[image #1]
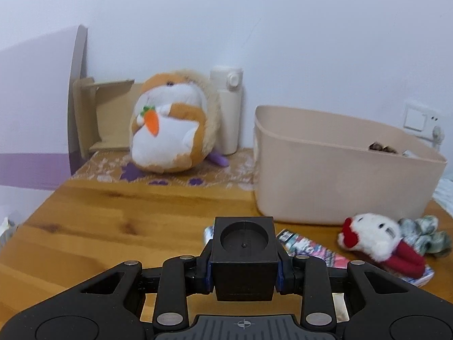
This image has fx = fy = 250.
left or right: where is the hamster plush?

Right

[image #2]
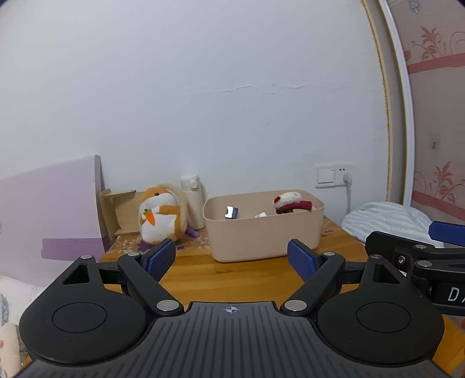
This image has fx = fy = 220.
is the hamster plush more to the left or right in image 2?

Left

